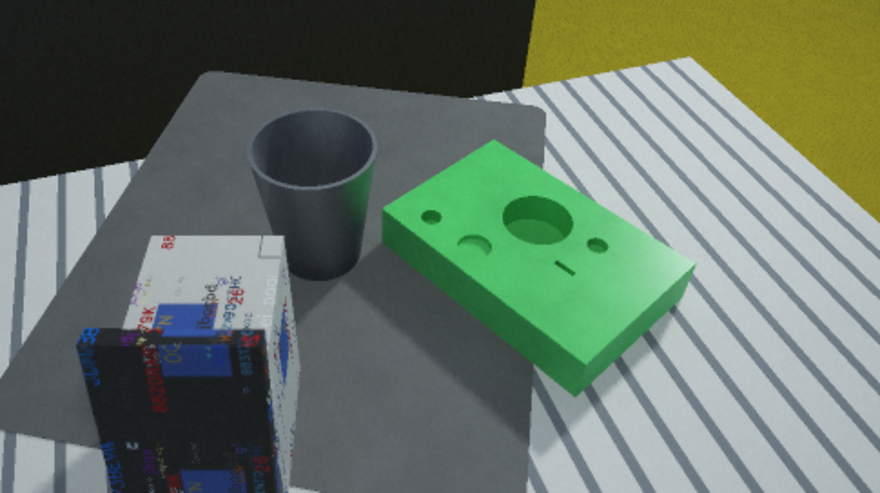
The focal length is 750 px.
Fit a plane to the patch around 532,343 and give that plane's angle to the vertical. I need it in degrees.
0

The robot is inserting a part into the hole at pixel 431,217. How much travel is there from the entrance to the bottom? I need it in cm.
1.1

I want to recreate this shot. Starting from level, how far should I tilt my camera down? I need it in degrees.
46

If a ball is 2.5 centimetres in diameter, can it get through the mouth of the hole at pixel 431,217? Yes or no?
No

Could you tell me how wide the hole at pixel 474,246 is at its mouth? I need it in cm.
2.5

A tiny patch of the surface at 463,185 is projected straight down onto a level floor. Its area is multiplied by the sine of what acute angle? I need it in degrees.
90

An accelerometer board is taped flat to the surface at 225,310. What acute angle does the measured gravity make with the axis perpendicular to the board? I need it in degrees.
0

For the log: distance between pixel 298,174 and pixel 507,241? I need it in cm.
16.4

